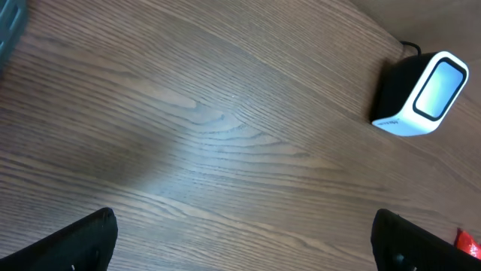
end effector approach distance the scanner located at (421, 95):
274 millimeters
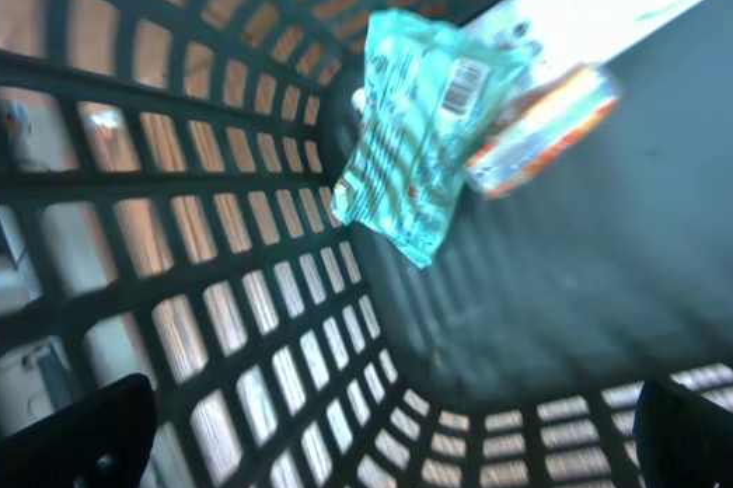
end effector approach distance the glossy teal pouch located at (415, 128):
165 millimeters
